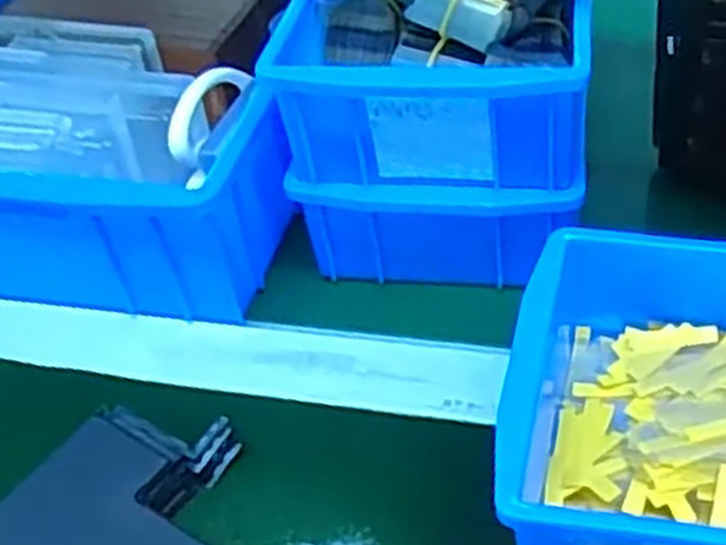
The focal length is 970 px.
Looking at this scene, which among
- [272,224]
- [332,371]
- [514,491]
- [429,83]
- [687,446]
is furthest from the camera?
[272,224]

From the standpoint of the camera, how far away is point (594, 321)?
16.07 inches

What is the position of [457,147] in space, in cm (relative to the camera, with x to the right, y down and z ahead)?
(3.9, -5.2, 40.1)

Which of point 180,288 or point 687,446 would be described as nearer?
point 687,446

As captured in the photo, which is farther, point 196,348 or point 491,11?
point 196,348

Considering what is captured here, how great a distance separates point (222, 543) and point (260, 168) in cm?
17.3

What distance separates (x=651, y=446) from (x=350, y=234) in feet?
0.567

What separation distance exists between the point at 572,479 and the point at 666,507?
0.036 meters

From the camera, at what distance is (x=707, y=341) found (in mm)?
380

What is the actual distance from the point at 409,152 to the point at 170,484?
163 mm

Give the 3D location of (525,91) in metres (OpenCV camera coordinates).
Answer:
(0.064, -0.071, 0.373)

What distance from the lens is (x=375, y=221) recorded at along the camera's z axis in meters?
0.441

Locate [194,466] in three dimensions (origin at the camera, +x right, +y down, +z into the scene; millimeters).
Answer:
(-65, 75, 385)

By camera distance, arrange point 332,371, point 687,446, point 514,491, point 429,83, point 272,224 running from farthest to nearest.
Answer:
1. point 272,224
2. point 332,371
3. point 429,83
4. point 687,446
5. point 514,491

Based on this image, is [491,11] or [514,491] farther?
[491,11]

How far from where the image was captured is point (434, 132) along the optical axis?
400 millimetres

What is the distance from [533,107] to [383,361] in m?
0.132

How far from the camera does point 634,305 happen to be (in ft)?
1.313

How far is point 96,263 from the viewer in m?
0.456

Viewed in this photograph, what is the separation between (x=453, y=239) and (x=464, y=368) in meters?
0.059

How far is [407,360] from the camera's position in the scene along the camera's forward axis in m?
0.431

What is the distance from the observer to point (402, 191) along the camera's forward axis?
1.381ft

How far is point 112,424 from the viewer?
399mm
